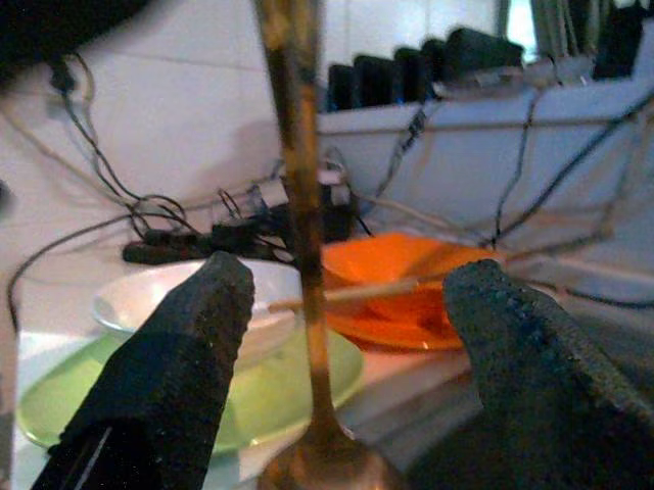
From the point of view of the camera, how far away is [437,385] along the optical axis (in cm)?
29.9

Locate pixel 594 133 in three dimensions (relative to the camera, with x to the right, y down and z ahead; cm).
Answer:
(26.5, -10.4, 40.4)

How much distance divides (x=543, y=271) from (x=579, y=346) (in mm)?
454

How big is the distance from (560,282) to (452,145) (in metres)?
0.220

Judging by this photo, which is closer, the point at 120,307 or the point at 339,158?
the point at 120,307

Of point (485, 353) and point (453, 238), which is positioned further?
point (453, 238)

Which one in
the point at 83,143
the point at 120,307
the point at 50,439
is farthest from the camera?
the point at 83,143

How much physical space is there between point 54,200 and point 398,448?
646mm

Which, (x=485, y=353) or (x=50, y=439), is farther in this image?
(x=50, y=439)

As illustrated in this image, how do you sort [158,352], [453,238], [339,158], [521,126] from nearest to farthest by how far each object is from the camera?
[158,352] < [521,126] < [453,238] < [339,158]

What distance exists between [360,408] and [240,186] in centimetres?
62.4

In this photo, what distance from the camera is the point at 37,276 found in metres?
0.560

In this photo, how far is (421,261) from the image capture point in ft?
1.529

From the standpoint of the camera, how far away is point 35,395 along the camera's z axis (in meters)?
0.268

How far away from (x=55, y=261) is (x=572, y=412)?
72.6cm

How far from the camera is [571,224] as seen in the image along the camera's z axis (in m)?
0.432

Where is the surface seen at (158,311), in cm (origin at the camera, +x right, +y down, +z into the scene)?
(-3.1, 1.4, 7.5)

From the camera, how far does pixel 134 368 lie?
62 millimetres

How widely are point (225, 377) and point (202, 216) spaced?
745mm

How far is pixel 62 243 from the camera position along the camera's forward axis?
657mm

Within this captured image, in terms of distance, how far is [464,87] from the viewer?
0.488 metres

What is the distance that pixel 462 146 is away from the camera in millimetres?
538

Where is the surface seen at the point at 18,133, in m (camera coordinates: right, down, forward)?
(-0.453, -0.154, 0.598)
